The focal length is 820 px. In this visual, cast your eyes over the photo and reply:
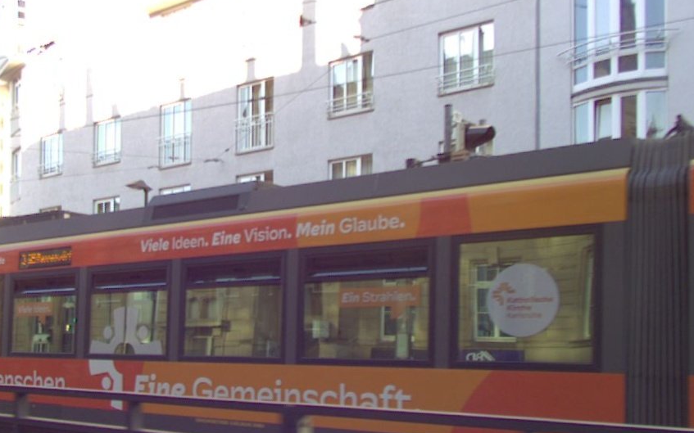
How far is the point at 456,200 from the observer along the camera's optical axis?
8.30 metres

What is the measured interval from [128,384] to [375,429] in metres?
3.63

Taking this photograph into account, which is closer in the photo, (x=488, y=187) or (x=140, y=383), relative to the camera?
(x=488, y=187)

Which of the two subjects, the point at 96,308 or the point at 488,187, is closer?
the point at 488,187

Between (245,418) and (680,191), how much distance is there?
4868mm

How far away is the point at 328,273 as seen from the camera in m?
8.92

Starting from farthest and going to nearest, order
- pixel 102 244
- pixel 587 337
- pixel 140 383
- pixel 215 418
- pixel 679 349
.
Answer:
pixel 102 244 > pixel 140 383 > pixel 215 418 > pixel 587 337 > pixel 679 349

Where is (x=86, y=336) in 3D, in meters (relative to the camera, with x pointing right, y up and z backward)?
(-3.60, -1.59, -10.85)

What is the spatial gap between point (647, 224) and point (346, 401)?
326cm

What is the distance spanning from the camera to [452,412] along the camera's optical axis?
26.2 feet

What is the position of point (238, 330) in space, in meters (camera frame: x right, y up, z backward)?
(-1.47, -1.49, -10.91)

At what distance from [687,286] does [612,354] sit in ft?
2.51

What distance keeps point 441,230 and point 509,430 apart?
196 centimetres

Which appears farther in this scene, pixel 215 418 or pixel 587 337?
pixel 215 418

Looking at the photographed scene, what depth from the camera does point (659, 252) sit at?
24.3 ft

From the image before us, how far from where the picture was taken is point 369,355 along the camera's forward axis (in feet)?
28.0

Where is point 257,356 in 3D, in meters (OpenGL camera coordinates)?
(-1.02, -1.54, -9.18)

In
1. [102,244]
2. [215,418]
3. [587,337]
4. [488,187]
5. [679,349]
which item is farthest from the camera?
[102,244]

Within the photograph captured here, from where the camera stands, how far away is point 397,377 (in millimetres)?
8288

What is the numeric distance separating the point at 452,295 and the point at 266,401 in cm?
246

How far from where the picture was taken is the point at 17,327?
11.6 meters

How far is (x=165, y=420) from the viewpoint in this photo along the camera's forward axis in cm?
984

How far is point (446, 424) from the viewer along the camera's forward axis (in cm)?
799
